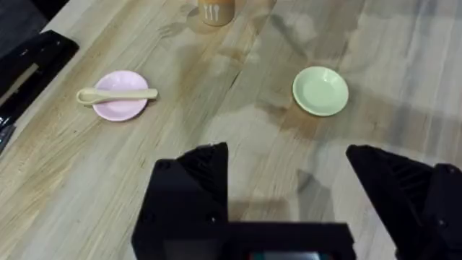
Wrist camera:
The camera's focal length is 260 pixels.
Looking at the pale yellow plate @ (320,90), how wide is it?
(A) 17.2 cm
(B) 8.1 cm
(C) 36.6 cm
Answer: B
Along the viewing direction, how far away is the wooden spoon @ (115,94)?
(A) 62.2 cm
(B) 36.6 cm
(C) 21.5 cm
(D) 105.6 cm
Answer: B
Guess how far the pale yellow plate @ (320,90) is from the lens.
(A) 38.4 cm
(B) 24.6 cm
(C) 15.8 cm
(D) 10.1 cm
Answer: A
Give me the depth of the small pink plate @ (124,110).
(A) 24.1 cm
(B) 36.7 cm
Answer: B
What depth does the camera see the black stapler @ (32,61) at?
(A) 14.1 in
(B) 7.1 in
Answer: A
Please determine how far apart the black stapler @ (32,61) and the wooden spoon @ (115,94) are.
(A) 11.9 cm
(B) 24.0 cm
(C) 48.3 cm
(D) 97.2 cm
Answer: A
